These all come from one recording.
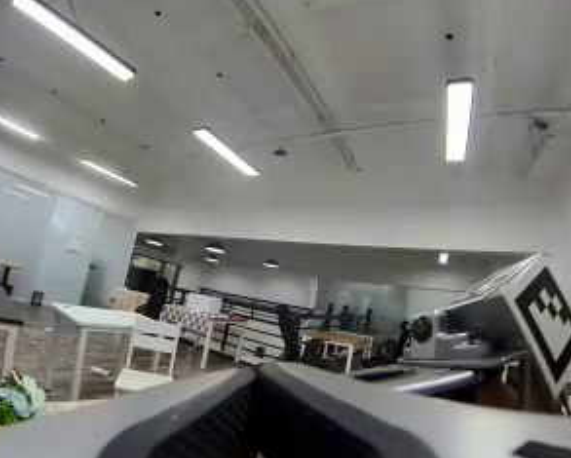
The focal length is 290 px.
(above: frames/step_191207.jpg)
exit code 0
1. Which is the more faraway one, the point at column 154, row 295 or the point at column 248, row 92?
point at column 154, row 295
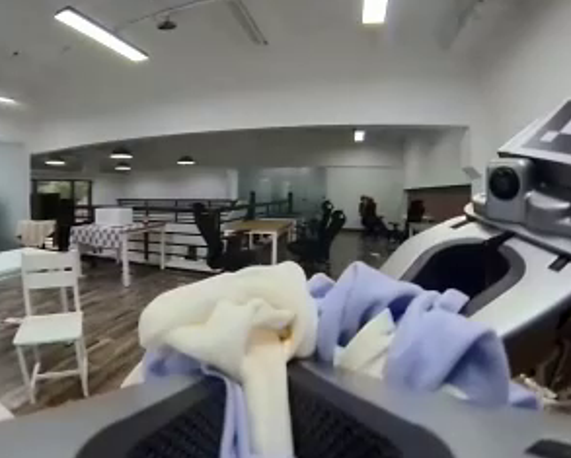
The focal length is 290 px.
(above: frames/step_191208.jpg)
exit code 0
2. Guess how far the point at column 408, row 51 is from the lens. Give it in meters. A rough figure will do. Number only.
3.3
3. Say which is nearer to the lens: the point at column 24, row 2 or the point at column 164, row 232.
point at column 24, row 2
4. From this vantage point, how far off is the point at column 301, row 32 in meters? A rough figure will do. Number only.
3.4
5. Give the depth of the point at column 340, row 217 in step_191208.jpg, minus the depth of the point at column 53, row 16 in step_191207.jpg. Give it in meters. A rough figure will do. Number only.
2.8
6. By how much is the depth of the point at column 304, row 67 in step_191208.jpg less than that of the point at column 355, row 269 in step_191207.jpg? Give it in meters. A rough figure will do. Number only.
1.7
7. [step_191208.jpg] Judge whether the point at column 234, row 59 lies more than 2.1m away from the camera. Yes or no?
yes
